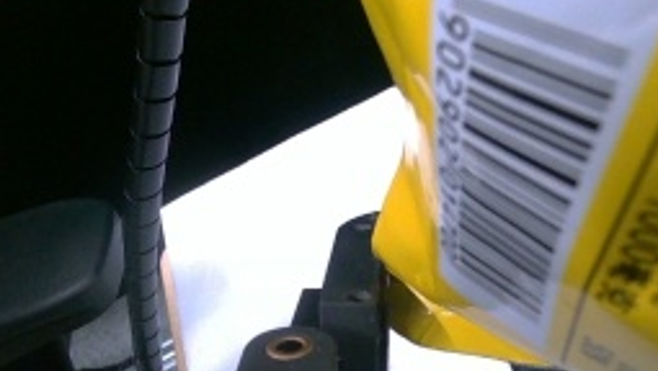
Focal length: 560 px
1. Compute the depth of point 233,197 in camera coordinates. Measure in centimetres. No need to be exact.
37 centimetres.
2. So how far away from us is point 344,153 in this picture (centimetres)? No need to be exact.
36 centimetres.
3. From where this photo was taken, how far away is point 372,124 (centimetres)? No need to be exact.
37 centimetres.
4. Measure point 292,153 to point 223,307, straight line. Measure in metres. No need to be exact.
0.12 metres.
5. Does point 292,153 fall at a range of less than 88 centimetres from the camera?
Yes.
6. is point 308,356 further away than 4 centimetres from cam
Yes.
